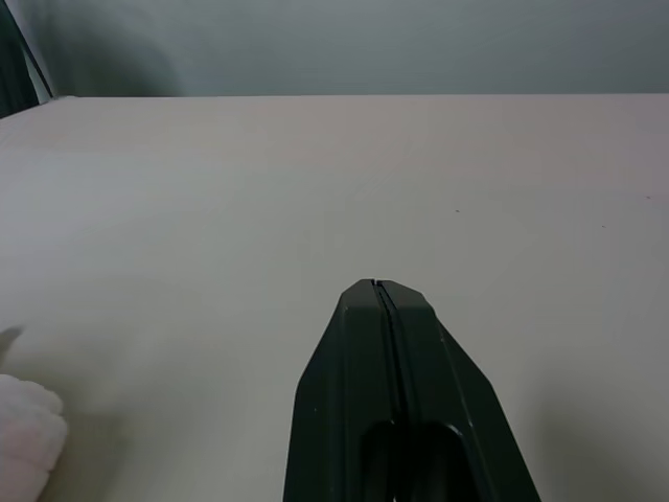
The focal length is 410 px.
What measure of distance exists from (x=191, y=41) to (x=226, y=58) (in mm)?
80

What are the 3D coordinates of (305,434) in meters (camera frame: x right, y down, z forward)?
(-0.003, 0.026, 0.059)

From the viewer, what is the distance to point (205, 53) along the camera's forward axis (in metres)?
0.851

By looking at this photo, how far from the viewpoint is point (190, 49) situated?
854 millimetres

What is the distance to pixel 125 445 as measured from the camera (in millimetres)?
165

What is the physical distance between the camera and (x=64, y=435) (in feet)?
0.526

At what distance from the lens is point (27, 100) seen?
76.7cm

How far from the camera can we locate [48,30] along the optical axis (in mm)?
924

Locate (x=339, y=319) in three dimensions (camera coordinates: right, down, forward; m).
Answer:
(0.002, 0.012, 0.074)

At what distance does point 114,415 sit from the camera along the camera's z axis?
177 mm

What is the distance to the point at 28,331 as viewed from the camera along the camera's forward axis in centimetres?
23.5

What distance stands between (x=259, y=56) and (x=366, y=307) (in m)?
0.863

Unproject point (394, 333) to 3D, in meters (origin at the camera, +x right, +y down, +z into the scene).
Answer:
(0.011, 0.014, 0.070)

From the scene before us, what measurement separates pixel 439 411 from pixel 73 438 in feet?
0.565

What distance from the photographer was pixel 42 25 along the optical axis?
921mm
